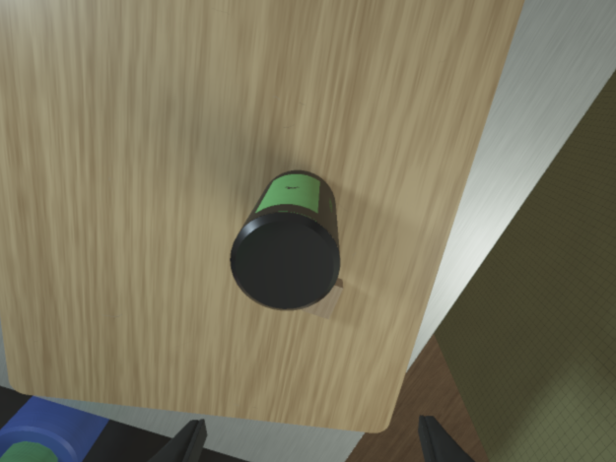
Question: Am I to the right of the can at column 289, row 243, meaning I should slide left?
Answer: yes

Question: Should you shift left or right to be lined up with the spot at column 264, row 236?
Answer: left

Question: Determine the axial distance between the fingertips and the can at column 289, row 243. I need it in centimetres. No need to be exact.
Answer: 10 centimetres

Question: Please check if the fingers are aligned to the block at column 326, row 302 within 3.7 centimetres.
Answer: no

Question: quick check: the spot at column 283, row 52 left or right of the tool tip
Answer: left

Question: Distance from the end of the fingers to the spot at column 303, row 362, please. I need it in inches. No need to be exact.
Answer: 11 inches

